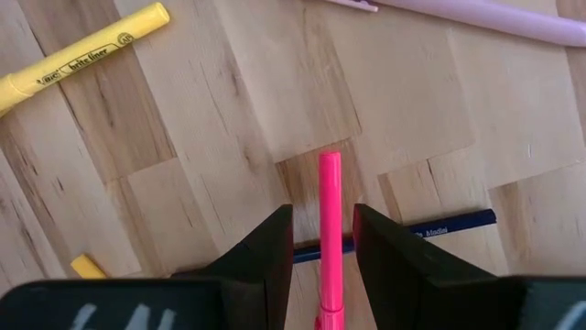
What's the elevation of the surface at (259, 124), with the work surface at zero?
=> around 0.0 centimetres
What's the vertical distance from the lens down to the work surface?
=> around 14.0 centimetres
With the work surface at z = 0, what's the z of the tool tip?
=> around 3.5 centimetres
